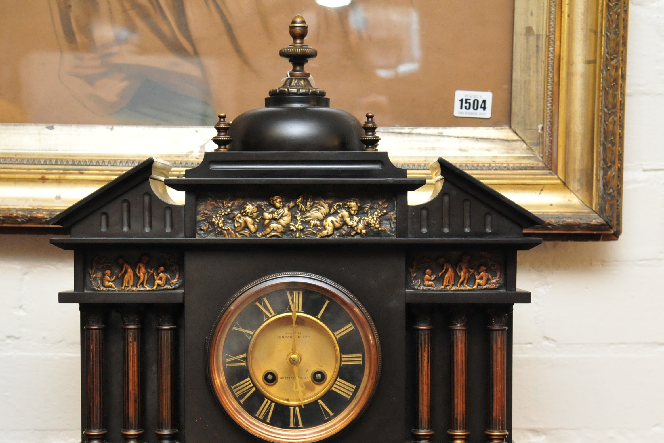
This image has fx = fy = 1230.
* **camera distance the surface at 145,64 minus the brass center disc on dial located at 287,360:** 23 centimeters.
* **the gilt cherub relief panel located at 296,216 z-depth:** 107 centimeters.
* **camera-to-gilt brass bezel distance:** 106 centimeters.
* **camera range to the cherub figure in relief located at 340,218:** 106 centimeters.
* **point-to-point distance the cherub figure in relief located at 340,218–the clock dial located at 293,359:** 13 centimeters.
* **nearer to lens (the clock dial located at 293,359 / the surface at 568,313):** The clock dial located at 293,359.
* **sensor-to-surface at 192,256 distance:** 107 centimeters.
